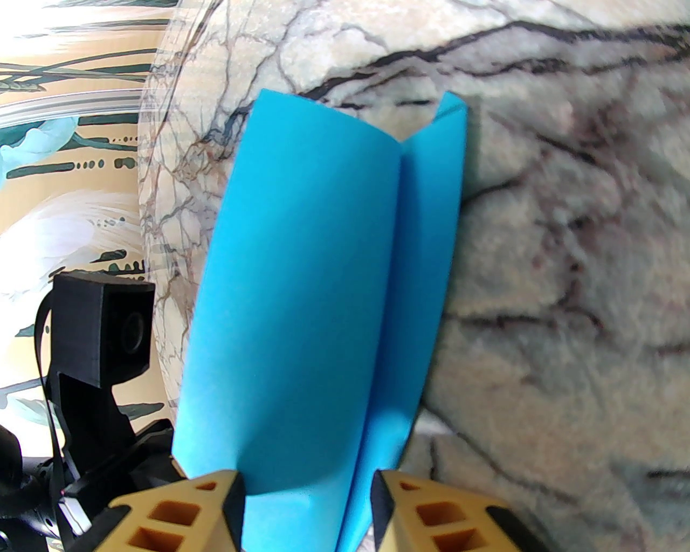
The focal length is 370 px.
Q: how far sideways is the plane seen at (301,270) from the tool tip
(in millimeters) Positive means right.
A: -5
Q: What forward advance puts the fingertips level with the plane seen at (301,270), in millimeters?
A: 10
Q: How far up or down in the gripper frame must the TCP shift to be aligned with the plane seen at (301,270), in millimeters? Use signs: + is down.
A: -52
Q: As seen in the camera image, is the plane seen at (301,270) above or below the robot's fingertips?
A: above
